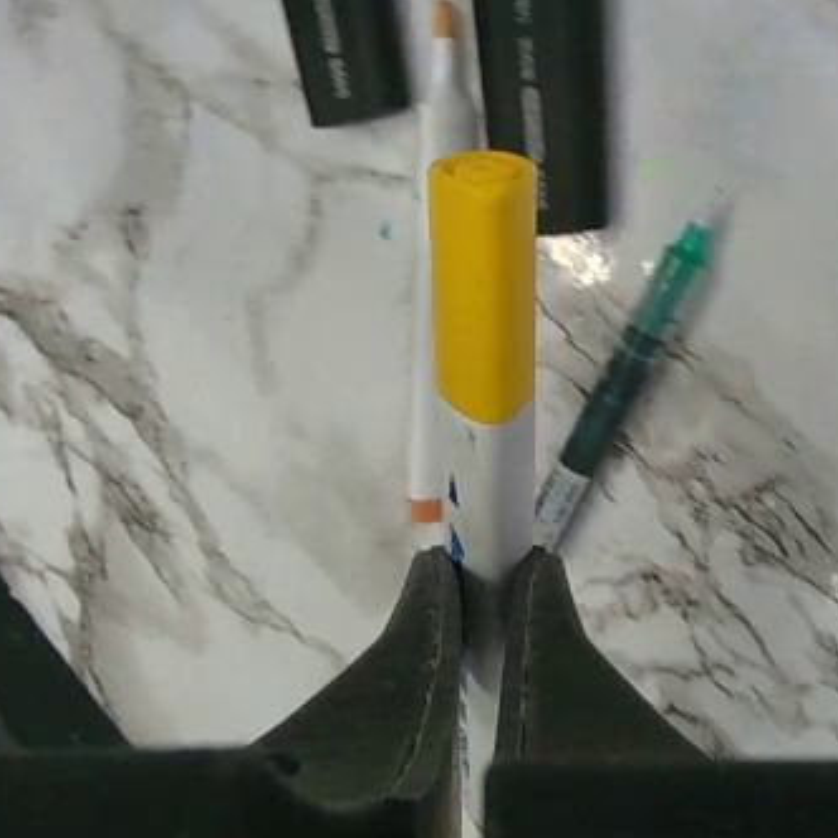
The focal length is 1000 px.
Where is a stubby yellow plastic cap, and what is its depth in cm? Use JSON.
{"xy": [485, 190], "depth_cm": 10.6}
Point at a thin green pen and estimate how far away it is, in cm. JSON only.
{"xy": [687, 258], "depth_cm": 19.4}
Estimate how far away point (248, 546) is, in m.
0.264
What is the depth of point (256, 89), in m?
0.230
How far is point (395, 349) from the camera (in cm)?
23.3
